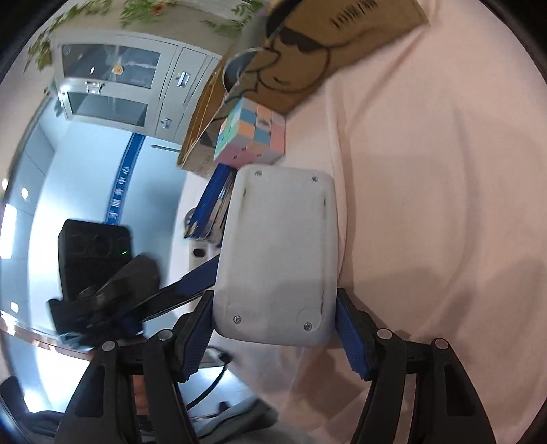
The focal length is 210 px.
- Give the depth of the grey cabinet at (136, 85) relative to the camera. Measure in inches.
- Somewhere near 32.5 inches.
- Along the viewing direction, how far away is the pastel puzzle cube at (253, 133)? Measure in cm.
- It's about 21.3 centimetres away.
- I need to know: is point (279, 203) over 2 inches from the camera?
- Yes
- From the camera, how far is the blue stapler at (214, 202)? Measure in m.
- It's 0.251 metres away.
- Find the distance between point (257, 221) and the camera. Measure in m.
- The camera is 0.127 metres from point (257, 221).
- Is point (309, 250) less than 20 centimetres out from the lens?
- Yes
